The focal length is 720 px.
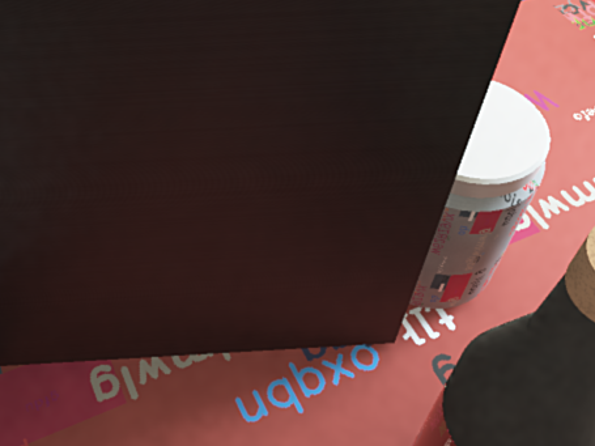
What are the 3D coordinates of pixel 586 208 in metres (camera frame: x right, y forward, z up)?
(0.203, 0.527, 0.010)

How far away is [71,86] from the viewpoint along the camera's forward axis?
0.25m

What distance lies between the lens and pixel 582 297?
218 millimetres

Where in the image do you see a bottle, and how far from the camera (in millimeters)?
[539, 390], 253 millimeters

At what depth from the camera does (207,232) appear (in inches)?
13.17

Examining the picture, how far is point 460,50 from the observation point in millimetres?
264

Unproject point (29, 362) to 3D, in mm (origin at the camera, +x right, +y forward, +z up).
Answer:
(-162, 420, -84)

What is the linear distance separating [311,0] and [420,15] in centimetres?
3.9

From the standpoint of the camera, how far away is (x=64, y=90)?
255mm

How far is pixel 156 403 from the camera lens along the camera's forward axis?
0.42 metres

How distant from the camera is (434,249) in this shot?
41.2cm

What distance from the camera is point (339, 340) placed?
438mm
